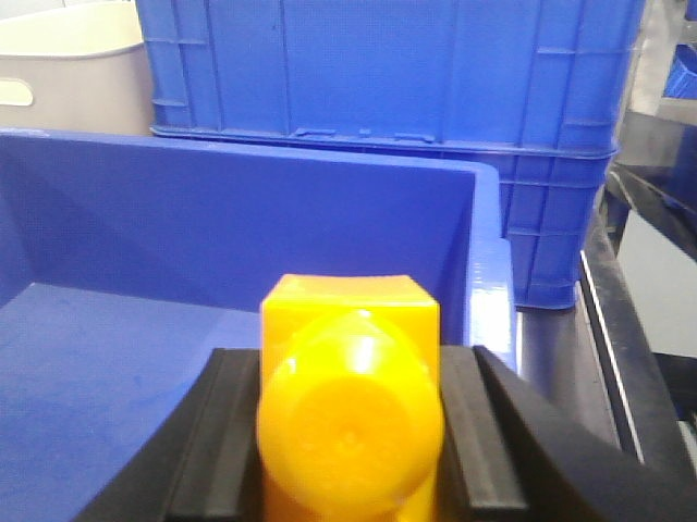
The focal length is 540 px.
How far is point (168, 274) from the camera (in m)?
0.530
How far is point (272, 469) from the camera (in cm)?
8.1
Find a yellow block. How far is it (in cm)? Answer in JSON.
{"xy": [349, 374], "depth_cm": 7.8}
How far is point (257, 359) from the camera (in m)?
0.112
